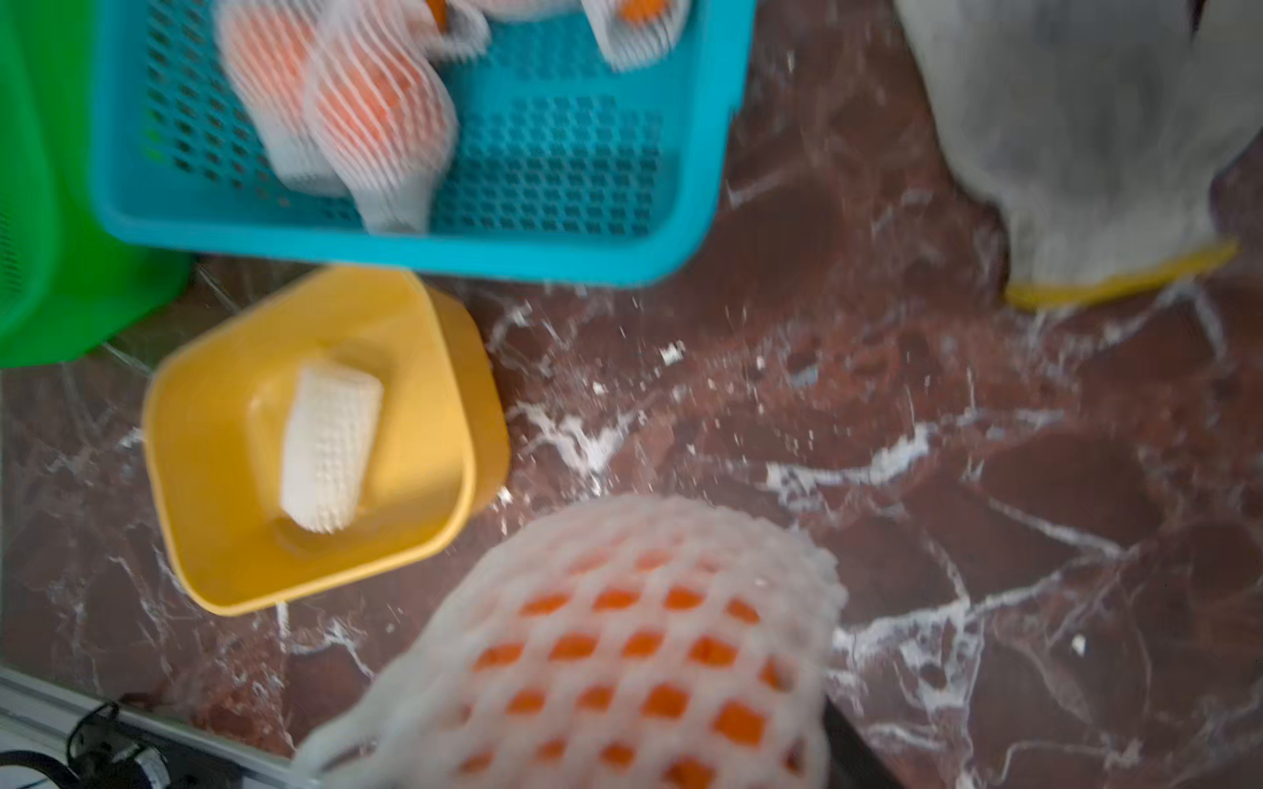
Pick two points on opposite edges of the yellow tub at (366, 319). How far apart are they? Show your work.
Real span ~ 16.6 cm
Edges: (279, 292), (364, 578)
Span in pixels = sqrt((364 - 279)**2 + (578 - 292)**2) = 298 px
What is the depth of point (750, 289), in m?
0.257
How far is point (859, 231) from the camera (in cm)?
24.1
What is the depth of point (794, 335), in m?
0.250
